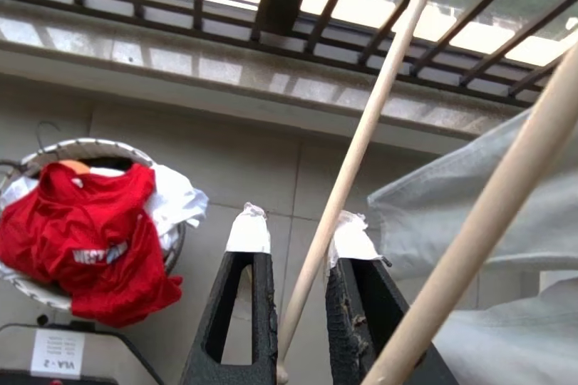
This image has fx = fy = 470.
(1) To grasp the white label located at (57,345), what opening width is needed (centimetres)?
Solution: I'd put it at 10.0 cm.
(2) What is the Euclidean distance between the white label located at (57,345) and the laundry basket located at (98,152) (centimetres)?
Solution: About 40.9 cm.
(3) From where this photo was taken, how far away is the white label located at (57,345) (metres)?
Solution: Close to 0.965 m.
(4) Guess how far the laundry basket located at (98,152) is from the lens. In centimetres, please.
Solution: Around 93.9 cm.
